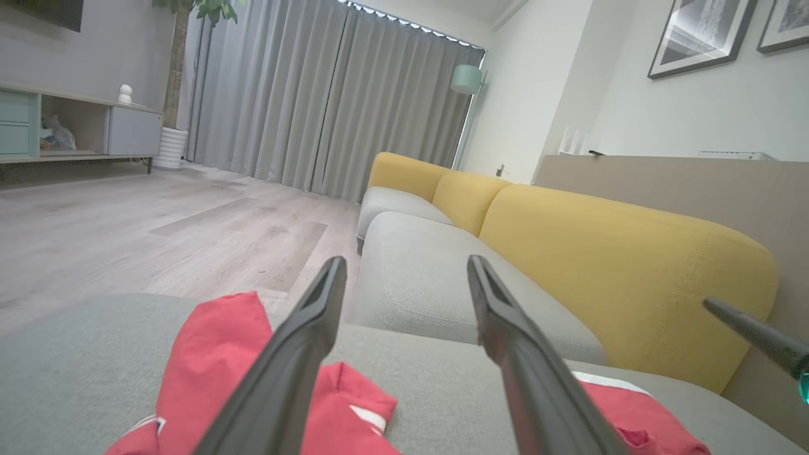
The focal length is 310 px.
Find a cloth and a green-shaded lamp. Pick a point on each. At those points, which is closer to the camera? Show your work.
Cloth: at (225, 332), depth: about 22.3 cm
Green-shaded lamp: at (468, 76), depth: about 294.2 cm
Compare the depths: 22.3 < 294.2
Closer: cloth
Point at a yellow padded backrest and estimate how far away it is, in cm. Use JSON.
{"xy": [630, 261], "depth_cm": 77.0}
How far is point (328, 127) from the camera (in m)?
3.403
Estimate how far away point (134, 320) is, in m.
0.328
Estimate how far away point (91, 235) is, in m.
1.204
